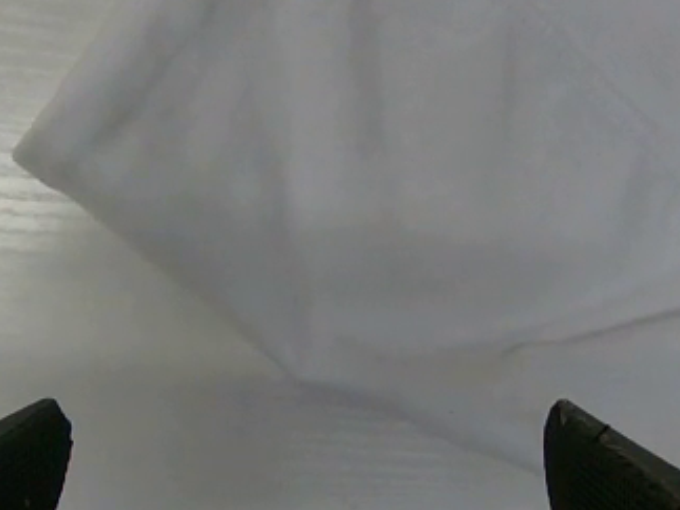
[request] Please report the distance between the fingertips and the cloth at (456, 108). A rough figure will do. Answer in a sentence.
[reply] Measured from the fingertips, the cloth is 0.15 meters away.
